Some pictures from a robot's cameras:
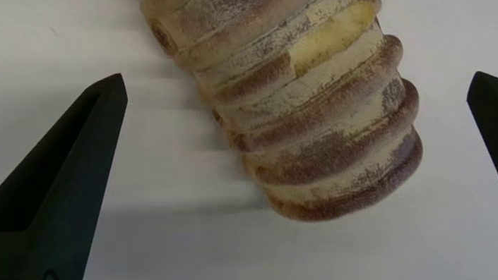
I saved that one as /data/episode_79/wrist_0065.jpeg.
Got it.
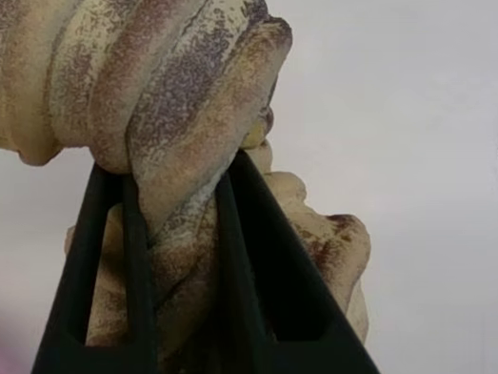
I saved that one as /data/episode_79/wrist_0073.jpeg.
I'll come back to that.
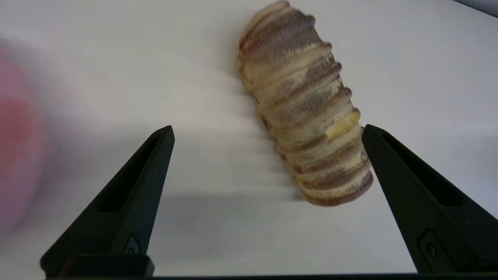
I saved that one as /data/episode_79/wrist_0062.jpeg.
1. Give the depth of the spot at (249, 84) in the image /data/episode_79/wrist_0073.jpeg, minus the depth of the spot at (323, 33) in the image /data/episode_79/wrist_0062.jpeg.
-125 mm
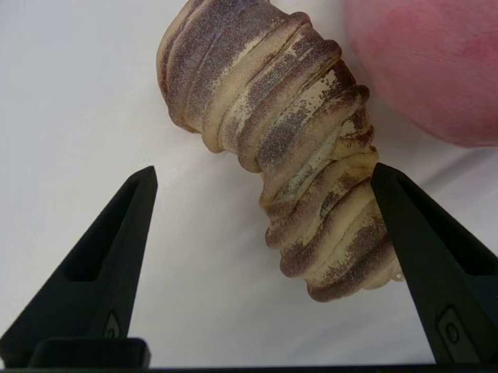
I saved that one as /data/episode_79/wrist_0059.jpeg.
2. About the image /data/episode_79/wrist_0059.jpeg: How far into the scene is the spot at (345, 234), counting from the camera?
Approximately 127 mm
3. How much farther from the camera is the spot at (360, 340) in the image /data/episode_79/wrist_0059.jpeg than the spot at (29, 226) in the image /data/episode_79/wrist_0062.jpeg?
36 mm
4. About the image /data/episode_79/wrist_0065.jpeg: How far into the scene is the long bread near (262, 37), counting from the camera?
Approximately 124 mm
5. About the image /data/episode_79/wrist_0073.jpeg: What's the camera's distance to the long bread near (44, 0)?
Approximately 85 mm
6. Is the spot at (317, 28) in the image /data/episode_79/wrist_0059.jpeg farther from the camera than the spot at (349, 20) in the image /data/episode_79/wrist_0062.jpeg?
No
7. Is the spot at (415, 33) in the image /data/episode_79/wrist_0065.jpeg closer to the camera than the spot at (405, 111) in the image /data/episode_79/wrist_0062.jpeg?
Yes
